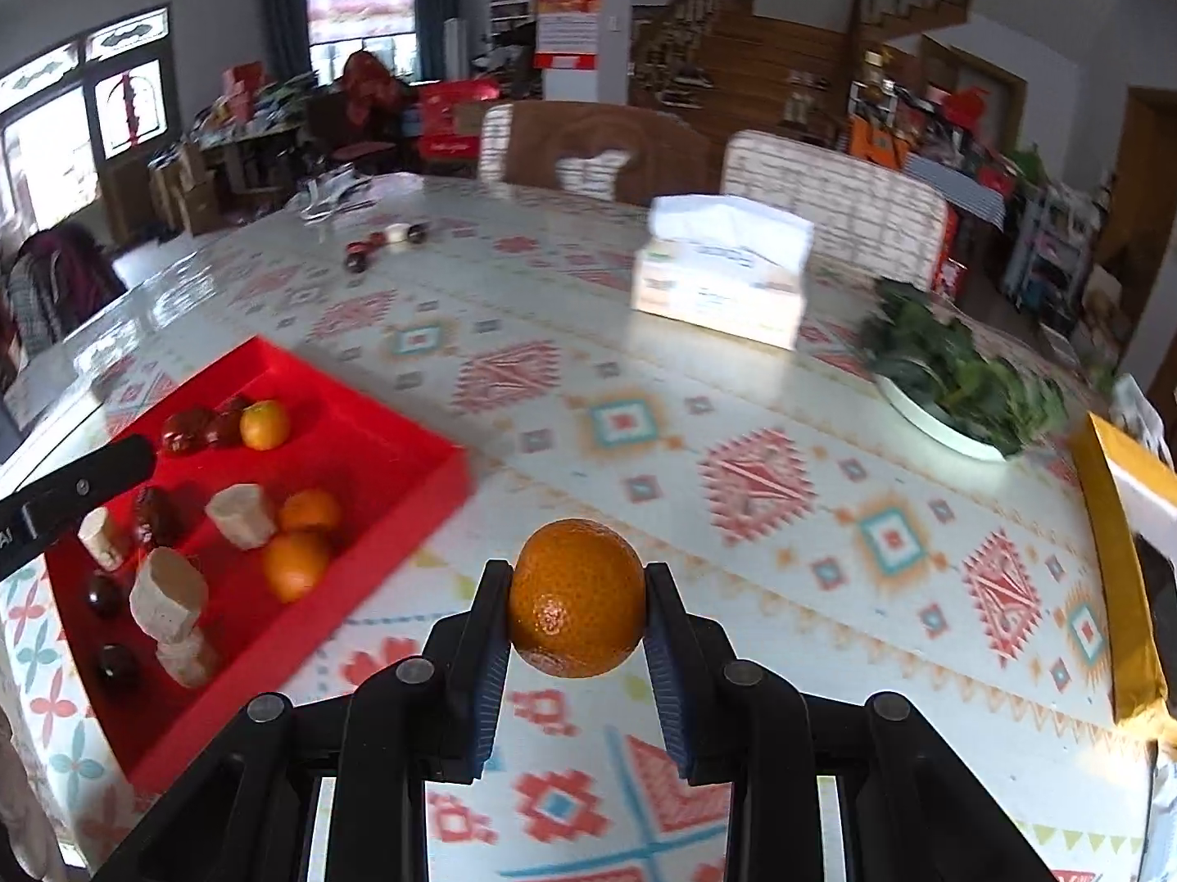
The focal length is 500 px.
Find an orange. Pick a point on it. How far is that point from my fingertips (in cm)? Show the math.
Where the fingertips would meet: at (575, 584), depth: about 12.9 cm
Orange: at (577, 605), depth: about 9.6 cm
Ahead = object depth - fingertip depth = 9.6 - 12.9 = -3.3 cm
Right of the fingertips: about 0.0 cm
Down from the fingertips: about -0.5 cm
Total distance = sqrt(ahead^2 + right^2 + down^2) = sqrt((-3.3)^2 + 0.0^2 + (-0.5)^2) = 3.3 cm
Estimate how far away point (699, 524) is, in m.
0.261
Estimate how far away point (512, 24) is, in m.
4.821
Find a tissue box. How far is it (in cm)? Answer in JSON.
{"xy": [722, 287], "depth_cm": 37.4}
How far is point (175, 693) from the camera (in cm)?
16.7
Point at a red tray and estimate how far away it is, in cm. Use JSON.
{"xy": [267, 631], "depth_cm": 16.8}
